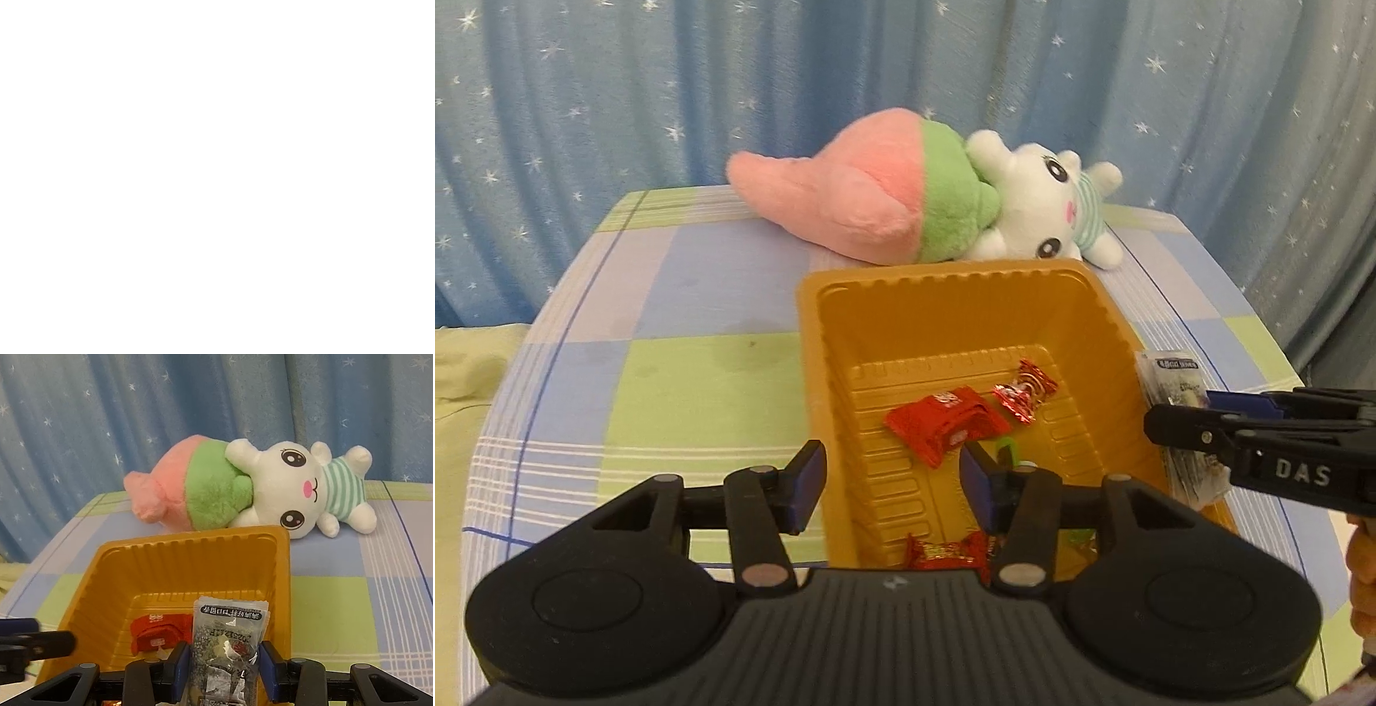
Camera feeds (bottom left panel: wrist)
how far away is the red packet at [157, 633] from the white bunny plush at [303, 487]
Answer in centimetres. 22.6 centimetres
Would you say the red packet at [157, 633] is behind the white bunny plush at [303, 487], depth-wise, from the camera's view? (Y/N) N
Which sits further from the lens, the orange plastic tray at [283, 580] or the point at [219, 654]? The orange plastic tray at [283, 580]
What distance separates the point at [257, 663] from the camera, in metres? 0.124 metres
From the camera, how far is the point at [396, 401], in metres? 0.414 metres
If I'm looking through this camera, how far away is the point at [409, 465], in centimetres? 45.7 centimetres
